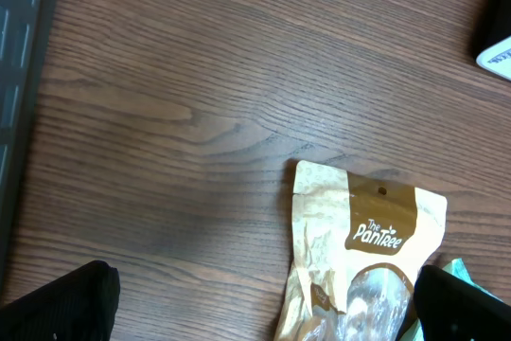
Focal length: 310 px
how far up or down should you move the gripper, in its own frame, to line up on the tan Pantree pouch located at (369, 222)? down by 6.6cm
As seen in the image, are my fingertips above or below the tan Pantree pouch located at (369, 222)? below
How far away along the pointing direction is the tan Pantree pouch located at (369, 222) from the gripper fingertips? approximately 12.3cm
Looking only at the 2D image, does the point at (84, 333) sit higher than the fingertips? no
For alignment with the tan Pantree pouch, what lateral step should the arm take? right by 8.2cm
